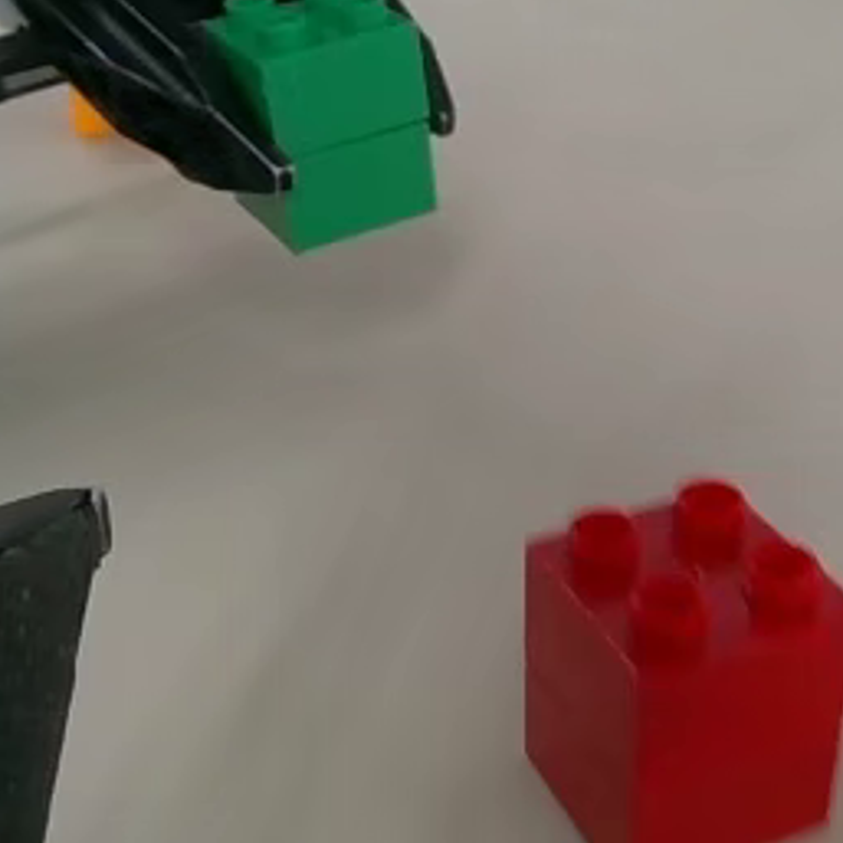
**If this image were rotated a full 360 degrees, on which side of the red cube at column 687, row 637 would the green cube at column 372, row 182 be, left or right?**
Left.

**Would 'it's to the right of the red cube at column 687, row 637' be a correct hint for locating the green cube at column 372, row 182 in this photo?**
No.

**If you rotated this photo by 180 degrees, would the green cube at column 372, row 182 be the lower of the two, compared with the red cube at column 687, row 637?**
Yes.

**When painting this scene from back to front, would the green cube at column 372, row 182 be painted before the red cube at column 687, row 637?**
Yes.

